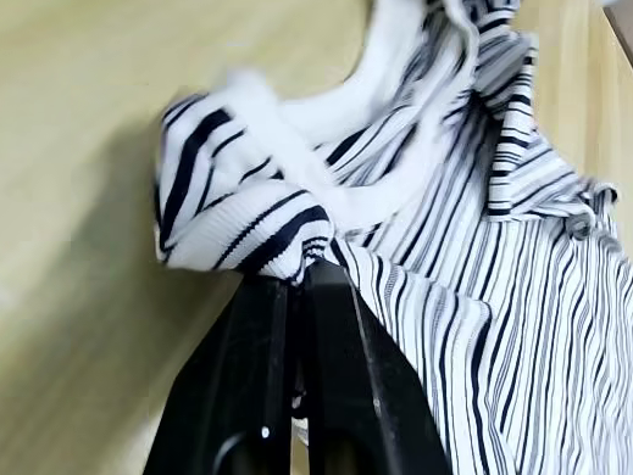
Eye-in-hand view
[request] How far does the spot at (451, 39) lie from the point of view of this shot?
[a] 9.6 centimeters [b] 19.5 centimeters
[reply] [b] 19.5 centimeters
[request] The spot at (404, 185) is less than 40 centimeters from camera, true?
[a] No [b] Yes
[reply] [b] Yes
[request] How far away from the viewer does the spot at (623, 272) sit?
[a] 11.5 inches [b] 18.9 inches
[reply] [a] 11.5 inches
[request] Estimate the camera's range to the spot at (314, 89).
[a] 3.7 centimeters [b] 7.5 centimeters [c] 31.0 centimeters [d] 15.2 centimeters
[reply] [d] 15.2 centimeters
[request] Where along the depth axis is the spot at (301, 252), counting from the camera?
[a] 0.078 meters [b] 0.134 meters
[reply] [a] 0.078 meters
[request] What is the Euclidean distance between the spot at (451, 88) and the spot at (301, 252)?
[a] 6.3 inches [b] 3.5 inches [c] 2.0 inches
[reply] [a] 6.3 inches
